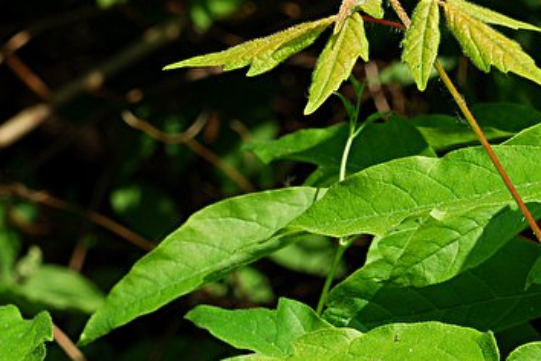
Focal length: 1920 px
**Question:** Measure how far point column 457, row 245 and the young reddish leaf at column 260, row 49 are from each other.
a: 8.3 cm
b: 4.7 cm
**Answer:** a

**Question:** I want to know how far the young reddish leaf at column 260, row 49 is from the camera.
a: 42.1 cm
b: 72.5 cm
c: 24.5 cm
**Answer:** a

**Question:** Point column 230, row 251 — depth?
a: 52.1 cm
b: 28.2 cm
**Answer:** a

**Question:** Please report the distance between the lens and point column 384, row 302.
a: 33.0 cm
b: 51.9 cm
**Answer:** b

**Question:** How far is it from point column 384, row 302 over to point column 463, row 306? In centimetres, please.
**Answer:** 2.2 cm

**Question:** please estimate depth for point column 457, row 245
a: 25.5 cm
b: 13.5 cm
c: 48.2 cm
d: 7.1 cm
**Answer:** c

